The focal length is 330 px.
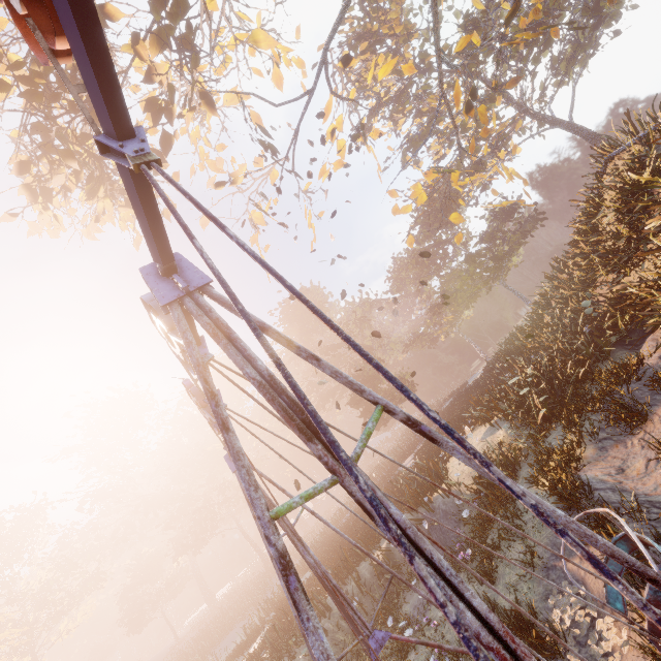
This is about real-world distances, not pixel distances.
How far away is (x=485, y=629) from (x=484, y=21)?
35.6 m

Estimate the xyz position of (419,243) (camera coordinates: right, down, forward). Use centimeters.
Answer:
(1072, -1047, 3966)

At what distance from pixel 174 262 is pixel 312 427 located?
160 centimetres

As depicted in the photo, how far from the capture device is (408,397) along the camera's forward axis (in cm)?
109

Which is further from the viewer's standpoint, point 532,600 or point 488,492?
point 488,492

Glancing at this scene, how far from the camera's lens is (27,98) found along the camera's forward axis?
1080 centimetres

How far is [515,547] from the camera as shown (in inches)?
310

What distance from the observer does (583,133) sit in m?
28.2

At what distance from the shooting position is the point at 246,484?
1865mm

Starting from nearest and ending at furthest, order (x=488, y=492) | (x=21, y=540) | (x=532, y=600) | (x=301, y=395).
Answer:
1. (x=301, y=395)
2. (x=532, y=600)
3. (x=488, y=492)
4. (x=21, y=540)

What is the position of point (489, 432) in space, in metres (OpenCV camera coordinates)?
(6.63, 4.25, 13.82)

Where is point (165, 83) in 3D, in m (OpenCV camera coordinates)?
(-6.62, -9.94, 13.28)

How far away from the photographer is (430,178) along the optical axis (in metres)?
14.9

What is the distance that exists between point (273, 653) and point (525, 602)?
12517mm

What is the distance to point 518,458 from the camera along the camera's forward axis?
11383mm

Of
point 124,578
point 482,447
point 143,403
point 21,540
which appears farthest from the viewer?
point 124,578

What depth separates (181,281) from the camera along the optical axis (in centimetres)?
249

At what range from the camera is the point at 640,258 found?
37.0 ft

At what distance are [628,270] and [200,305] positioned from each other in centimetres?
1394

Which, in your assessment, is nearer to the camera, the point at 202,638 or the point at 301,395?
the point at 301,395

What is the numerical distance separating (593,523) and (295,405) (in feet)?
22.6

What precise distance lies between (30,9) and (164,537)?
265ft

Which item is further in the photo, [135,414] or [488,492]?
[135,414]
